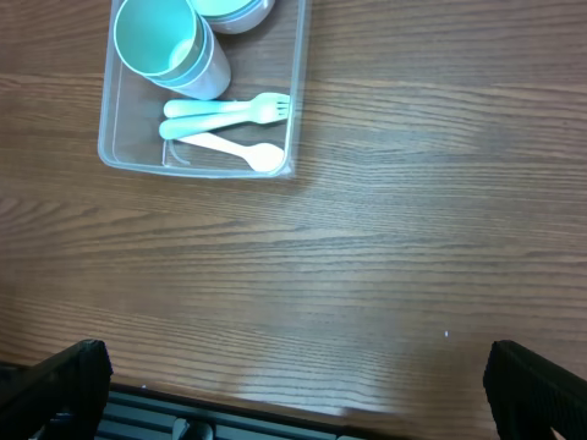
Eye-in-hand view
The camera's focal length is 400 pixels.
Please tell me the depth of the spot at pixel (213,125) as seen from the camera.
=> 17.2 inches.
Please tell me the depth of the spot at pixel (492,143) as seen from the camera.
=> 15.7 inches.
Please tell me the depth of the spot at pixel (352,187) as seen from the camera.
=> 16.6 inches.
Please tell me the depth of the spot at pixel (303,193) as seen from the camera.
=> 17.0 inches.
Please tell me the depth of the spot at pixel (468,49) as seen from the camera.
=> 16.0 inches.
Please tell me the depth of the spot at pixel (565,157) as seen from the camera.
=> 15.2 inches.
